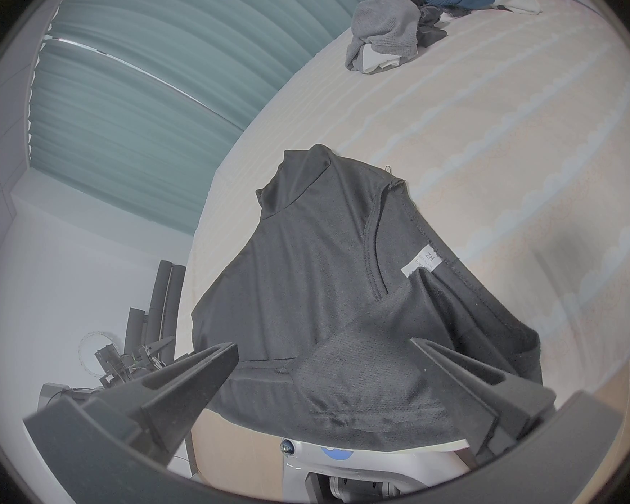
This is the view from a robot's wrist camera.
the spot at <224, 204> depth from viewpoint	70.6 centimeters
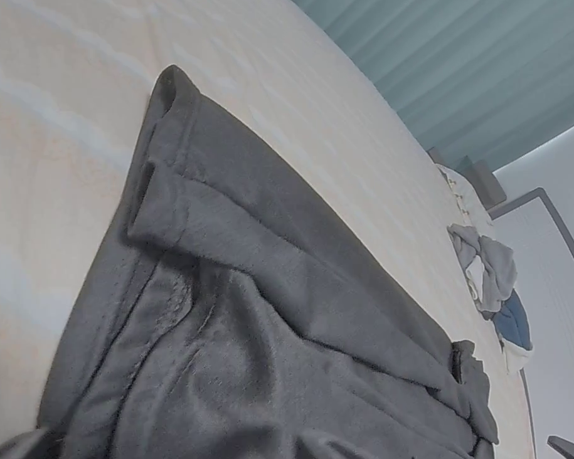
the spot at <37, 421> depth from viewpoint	6.0 centimeters
